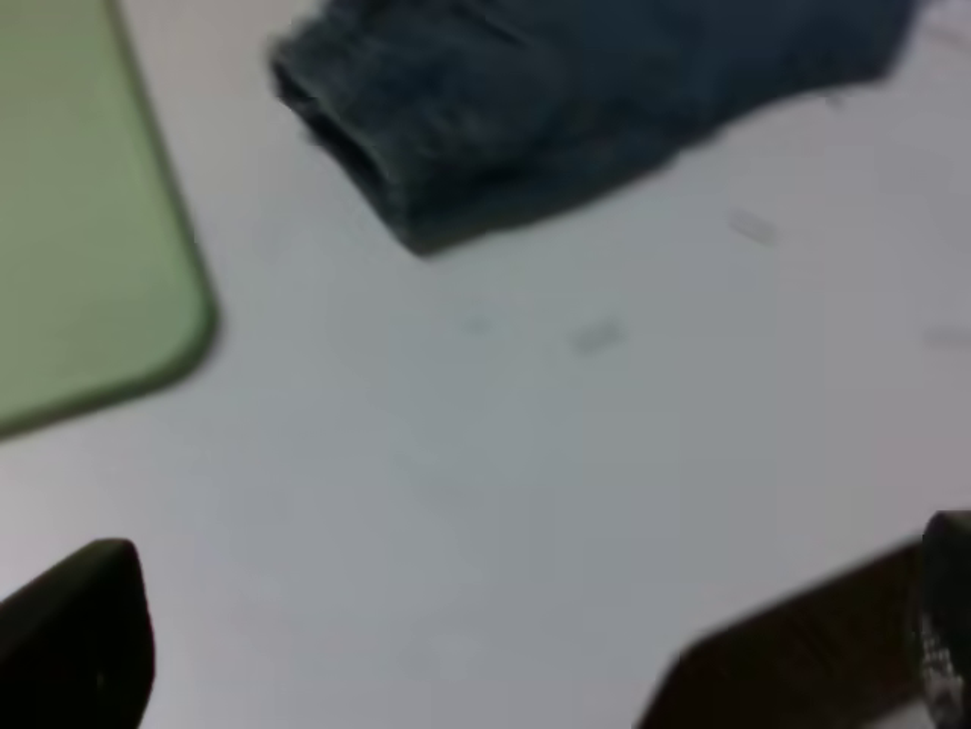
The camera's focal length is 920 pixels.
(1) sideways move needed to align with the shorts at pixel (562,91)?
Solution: For the shorts: 1.3 inches to the right.
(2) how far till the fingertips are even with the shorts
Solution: Approximately 14.2 inches.
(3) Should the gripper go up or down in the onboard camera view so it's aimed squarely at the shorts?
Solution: Up from the camera's view.
